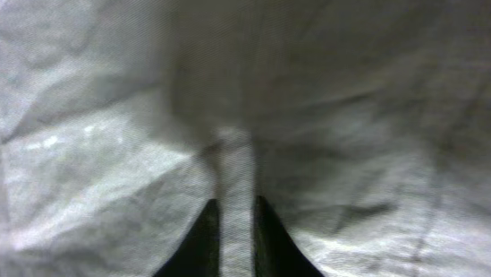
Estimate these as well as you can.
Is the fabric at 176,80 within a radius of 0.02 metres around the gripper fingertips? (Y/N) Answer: N.
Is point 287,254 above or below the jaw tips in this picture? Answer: Below.
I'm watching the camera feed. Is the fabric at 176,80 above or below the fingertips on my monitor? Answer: Above.
